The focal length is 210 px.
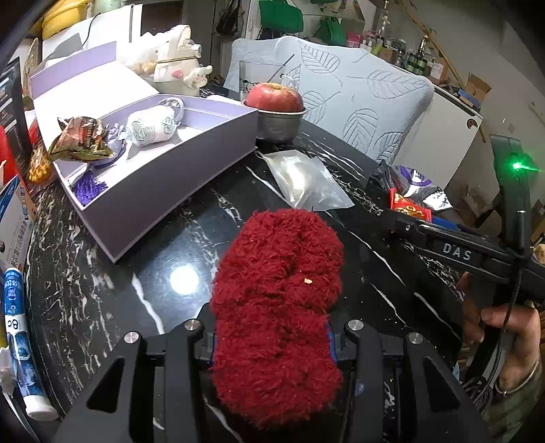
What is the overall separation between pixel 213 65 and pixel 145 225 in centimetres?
315.9

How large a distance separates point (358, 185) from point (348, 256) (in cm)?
11.7

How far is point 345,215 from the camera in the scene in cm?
20.5

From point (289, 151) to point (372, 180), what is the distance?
13.2 centimetres

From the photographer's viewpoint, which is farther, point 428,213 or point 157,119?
point 157,119

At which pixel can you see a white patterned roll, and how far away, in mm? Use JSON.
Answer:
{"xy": [152, 128], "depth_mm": 224}

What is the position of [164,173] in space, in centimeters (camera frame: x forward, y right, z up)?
(15.1, -8.7, 4.6)

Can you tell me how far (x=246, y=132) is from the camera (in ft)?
0.747

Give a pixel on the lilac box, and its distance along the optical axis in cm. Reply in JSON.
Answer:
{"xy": [164, 170], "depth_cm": 14.8}

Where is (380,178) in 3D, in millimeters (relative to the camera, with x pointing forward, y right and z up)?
(243, 144, 68)

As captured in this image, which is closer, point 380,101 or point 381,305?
point 381,305

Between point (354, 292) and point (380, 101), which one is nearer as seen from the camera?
point (354, 292)

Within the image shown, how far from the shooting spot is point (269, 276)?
0.081 m

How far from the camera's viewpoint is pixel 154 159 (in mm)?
134

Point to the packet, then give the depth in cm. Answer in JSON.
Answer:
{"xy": [410, 207], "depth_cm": 18.2}

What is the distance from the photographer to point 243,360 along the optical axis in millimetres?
60

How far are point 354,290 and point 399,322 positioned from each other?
49 millimetres

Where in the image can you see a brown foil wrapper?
[82,139]

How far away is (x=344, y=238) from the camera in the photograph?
0.184m

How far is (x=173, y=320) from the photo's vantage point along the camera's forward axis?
0.388 ft

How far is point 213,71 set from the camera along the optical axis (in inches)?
88.60
